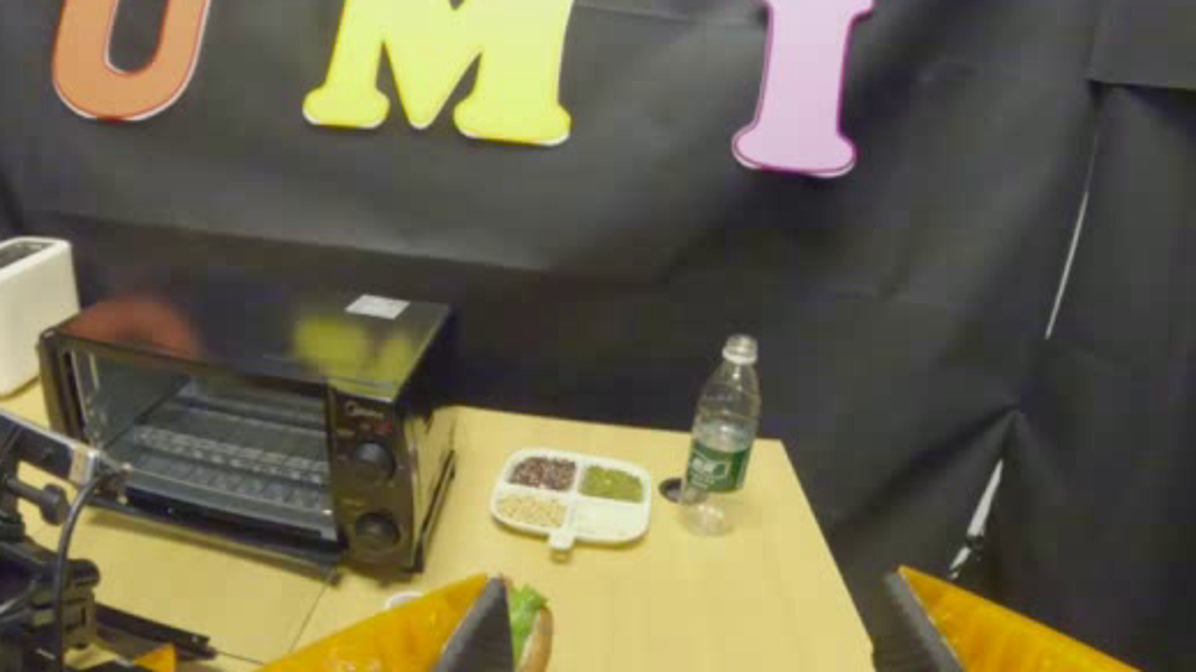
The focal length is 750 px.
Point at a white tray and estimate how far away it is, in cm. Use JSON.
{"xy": [601, 518], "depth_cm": 69.1}
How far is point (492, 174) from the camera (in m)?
0.890
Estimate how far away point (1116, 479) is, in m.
0.837
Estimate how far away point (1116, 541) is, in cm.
80.6
